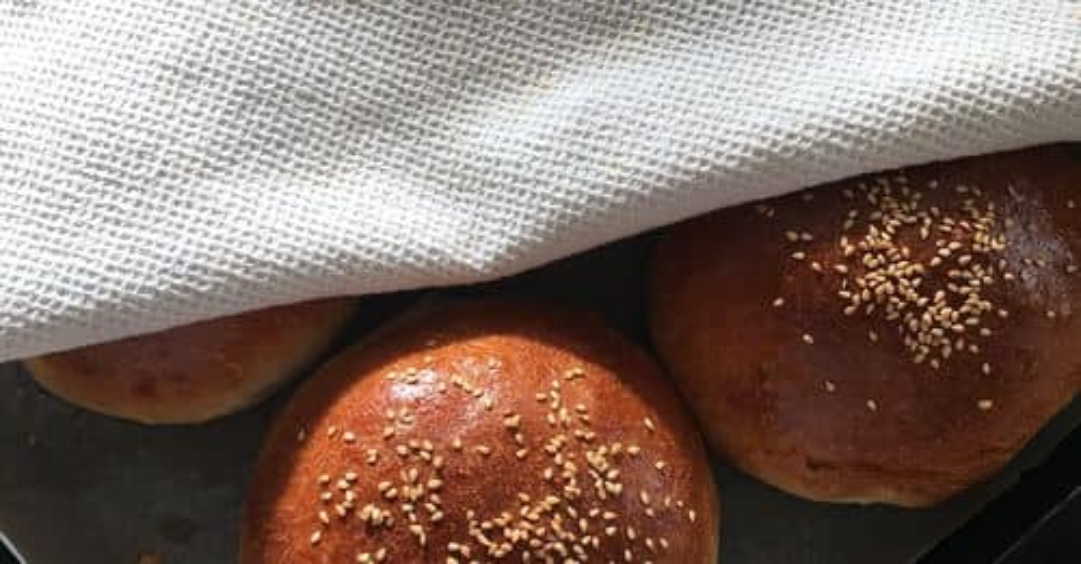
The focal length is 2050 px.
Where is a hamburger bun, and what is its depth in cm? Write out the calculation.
Position in the image: (193, 364)
Edge pixels: (42, 385), (349, 316)
Size in the image = sqrt((349 - 42)**2 + (385 - 316)**2) = 315 px
True size ~ 7.5 cm
Distance from the camera = focal length * true size / size in the image = 2050 * 7.5 / 315 = 48.8 cm
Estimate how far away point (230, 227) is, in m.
0.459
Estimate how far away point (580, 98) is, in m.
0.468
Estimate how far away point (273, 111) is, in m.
0.464
